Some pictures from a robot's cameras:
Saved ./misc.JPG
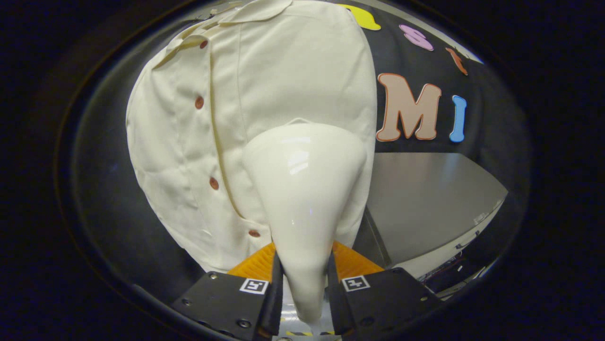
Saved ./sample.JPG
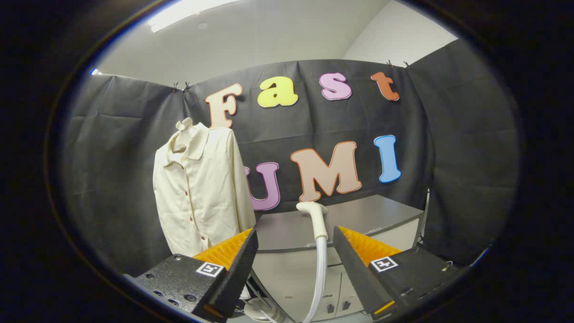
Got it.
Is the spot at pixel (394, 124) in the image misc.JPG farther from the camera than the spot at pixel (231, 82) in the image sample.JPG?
no
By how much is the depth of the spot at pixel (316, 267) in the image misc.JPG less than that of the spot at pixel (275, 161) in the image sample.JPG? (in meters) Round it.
0.72 m
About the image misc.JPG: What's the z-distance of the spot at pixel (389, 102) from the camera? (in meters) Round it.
0.40 m
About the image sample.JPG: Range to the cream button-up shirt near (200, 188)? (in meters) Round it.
0.42 m
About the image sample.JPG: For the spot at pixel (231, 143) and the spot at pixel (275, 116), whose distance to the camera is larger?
the spot at pixel (275, 116)
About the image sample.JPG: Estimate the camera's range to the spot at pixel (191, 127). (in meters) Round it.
0.49 m
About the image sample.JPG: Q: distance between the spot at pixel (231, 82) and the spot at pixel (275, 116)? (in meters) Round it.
0.46 m
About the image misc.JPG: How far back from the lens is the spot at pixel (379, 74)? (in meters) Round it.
0.35 m
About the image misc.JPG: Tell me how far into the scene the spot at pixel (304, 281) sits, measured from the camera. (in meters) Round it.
0.09 m
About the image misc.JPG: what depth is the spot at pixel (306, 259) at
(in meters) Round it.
0.09 m
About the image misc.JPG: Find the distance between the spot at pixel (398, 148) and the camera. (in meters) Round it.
0.49 m
